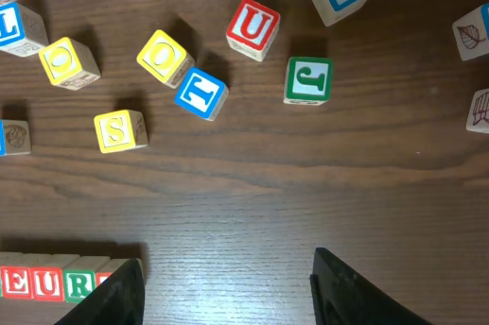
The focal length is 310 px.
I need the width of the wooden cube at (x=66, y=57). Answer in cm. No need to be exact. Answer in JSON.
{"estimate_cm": 4}
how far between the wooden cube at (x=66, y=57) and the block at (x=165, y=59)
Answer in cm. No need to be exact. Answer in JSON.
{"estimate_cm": 8}
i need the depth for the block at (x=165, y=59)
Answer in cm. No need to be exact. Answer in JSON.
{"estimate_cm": 23}
